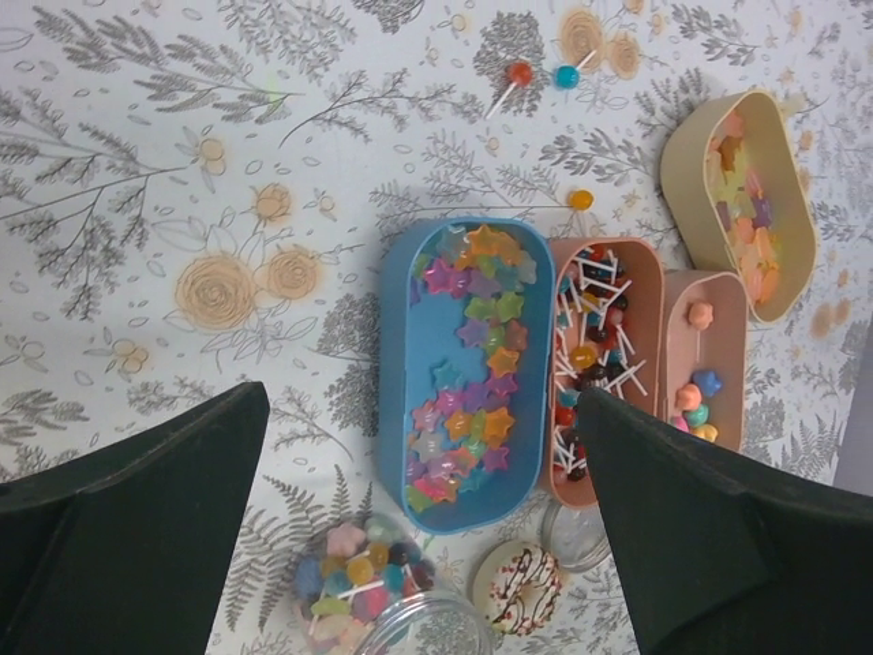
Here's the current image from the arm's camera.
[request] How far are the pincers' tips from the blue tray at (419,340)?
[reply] Around 18.5 centimeters.
